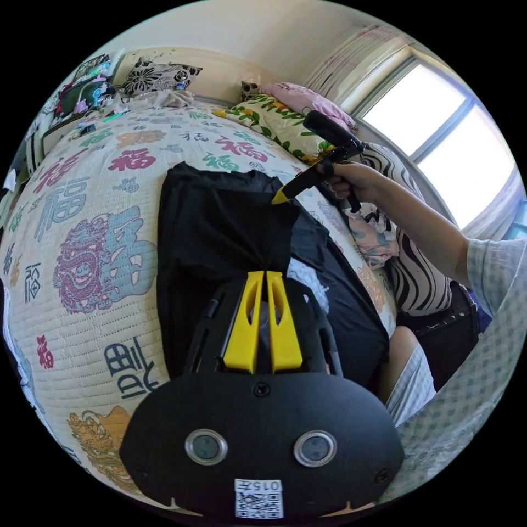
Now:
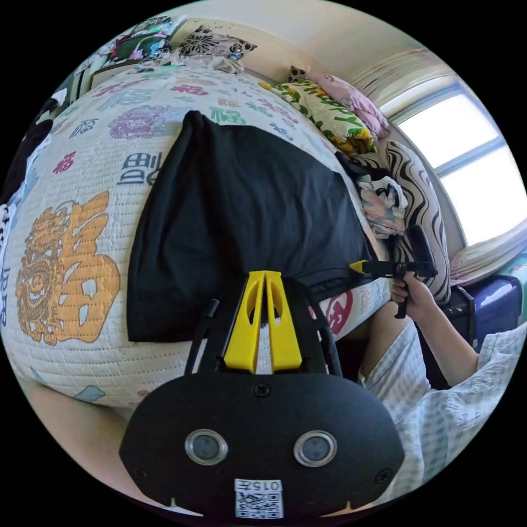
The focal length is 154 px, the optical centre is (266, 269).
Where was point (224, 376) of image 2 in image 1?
on the gripper
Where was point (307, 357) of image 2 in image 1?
on the gripper
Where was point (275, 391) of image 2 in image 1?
on the gripper
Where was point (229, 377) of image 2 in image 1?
on the gripper
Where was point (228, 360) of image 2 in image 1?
on the gripper
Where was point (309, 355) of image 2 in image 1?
on the gripper
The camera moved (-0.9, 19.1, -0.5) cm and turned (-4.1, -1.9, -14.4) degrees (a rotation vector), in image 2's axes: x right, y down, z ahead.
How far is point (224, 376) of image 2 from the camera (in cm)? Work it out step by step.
Match in image 1: it moves with the camera, so can't triangulate
Depth by eye ≈ 4.9 cm
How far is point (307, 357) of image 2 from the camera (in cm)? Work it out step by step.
Match in image 1: it moves with the camera, so can't triangulate
Depth by eye ≈ 6.1 cm
